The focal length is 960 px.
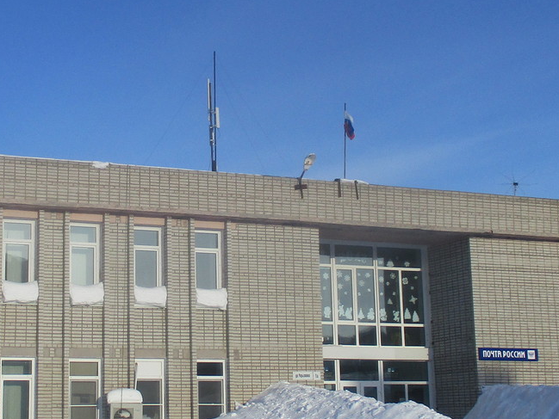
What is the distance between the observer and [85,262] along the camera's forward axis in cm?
1917

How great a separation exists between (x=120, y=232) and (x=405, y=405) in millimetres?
6761

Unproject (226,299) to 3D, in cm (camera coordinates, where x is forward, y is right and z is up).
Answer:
(2023, -114, -191)

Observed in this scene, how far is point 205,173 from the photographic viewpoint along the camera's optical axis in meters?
20.3

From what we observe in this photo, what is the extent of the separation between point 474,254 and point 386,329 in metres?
2.77

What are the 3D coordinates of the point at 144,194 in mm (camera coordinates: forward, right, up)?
(19575, -2784, 296)

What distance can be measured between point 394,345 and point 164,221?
702 cm

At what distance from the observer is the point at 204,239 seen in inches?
806

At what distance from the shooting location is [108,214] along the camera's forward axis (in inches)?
762

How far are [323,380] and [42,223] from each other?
23.6 feet

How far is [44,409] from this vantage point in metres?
18.1

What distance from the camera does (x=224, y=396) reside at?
20.0 meters

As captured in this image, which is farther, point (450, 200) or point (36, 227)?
point (450, 200)

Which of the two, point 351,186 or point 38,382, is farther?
point 351,186

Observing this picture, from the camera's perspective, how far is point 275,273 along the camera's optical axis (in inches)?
821

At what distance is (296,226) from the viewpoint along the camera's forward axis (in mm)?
21413

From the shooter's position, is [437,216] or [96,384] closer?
[96,384]

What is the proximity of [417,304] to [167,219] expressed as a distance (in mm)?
7369

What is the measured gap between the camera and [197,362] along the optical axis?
19796mm

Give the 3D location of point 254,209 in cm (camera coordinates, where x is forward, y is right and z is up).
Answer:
(2068, -56, 0)

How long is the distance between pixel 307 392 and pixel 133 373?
137 inches
